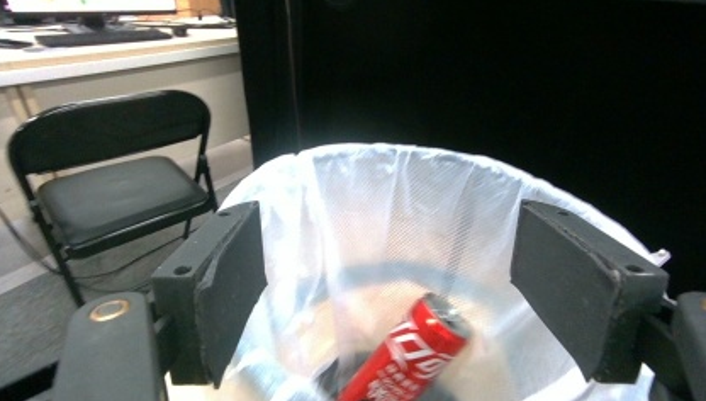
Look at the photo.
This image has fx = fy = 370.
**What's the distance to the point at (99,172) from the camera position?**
It's about 1.178 meters away.

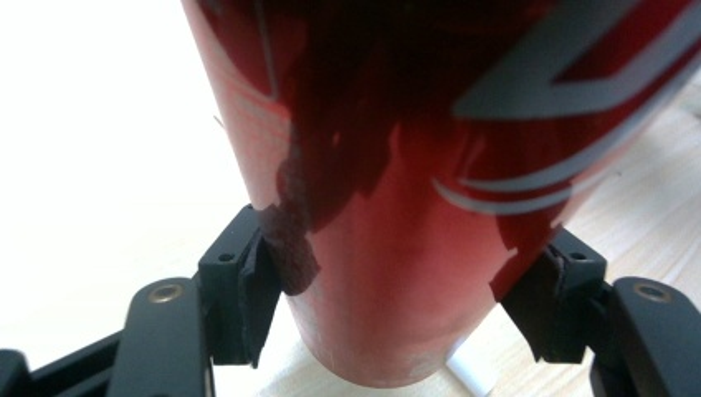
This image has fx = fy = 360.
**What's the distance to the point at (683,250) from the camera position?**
It's about 0.228 meters away.

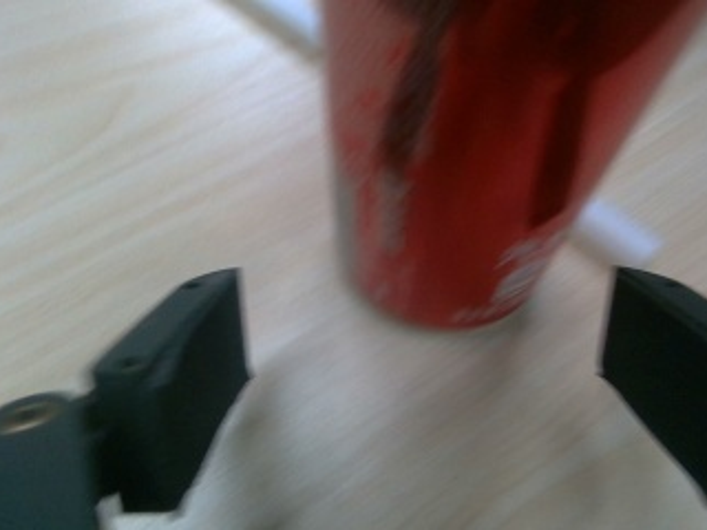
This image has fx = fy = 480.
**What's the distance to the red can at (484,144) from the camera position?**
It's about 0.072 meters away.

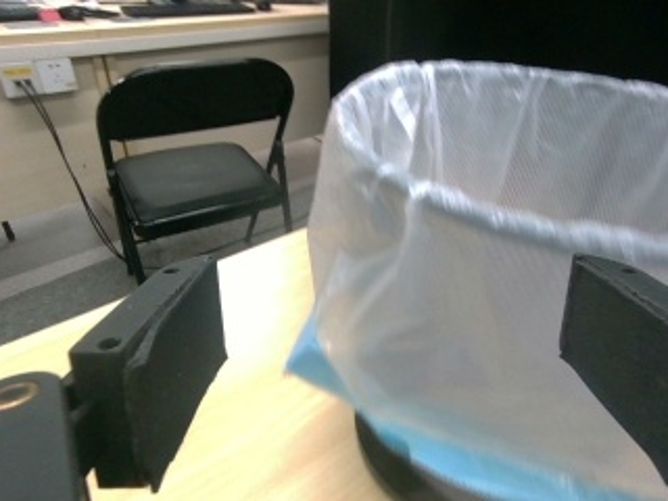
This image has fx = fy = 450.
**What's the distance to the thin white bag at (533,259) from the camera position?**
It's about 0.151 meters away.

